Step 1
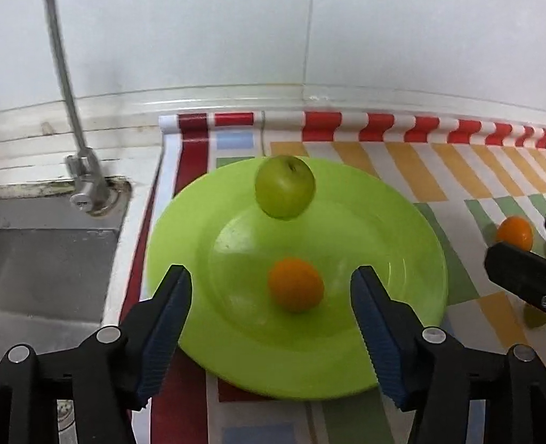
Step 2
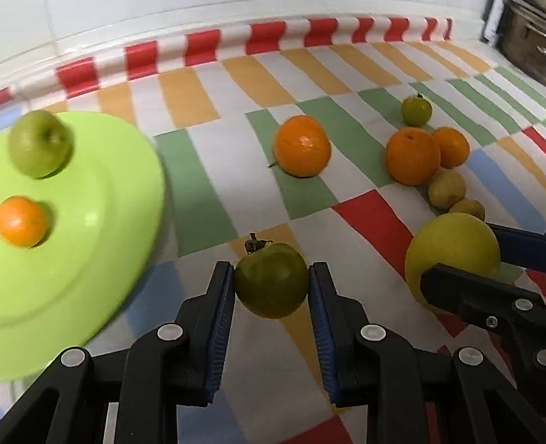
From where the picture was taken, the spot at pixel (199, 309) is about 95 millimetres away.
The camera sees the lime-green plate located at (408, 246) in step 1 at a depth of 246 millimetres.
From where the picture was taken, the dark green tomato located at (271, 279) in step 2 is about 113 millimetres away.
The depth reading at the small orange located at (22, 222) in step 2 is 151 millimetres.
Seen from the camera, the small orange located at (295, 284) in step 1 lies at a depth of 189 millimetres.
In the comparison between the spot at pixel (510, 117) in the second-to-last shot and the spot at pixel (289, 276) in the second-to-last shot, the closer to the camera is the spot at pixel (289, 276) in the second-to-last shot.
